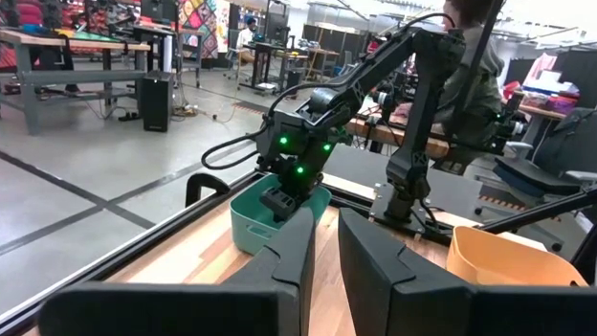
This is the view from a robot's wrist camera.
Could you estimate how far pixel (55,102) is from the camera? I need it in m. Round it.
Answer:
approx. 3.20 m
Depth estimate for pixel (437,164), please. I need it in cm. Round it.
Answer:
approx. 178 cm
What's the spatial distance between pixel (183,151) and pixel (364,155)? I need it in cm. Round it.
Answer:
approx. 216 cm
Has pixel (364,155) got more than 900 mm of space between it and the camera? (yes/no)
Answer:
yes
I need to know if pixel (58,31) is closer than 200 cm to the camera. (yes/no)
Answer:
no
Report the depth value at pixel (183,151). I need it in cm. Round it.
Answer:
approx. 320 cm
